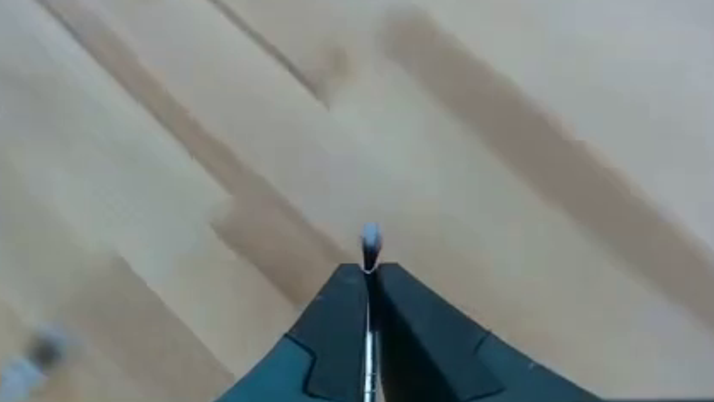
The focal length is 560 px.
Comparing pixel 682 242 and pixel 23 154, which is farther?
pixel 23 154

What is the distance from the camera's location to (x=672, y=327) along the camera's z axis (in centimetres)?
17.1

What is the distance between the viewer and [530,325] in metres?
0.176

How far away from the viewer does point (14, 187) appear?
19.9 centimetres

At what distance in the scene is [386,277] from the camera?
3.86 inches

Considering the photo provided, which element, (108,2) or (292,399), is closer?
(292,399)

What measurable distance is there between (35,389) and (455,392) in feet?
0.623

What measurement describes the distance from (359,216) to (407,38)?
61 mm

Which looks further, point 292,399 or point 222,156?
point 222,156

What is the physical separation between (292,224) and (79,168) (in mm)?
82

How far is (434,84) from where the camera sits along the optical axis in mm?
182

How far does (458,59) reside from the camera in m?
0.181

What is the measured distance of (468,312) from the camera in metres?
0.178

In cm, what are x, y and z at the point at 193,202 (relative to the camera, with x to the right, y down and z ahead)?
(-5.7, 0.1, 19.1)

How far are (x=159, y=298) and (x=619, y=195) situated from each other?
154mm

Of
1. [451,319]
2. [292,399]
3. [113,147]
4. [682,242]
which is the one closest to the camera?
[292,399]

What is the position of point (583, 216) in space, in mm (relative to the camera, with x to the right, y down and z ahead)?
(70, 5, 175)

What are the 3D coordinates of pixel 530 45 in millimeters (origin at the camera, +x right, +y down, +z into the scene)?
(55, -49, 179)

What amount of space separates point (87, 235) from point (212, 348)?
0.061 m

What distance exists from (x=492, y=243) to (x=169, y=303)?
0.364ft

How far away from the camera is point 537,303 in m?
0.176

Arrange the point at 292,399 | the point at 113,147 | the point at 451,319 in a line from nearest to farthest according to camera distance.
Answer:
the point at 292,399, the point at 451,319, the point at 113,147

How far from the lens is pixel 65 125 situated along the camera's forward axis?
0.197 m
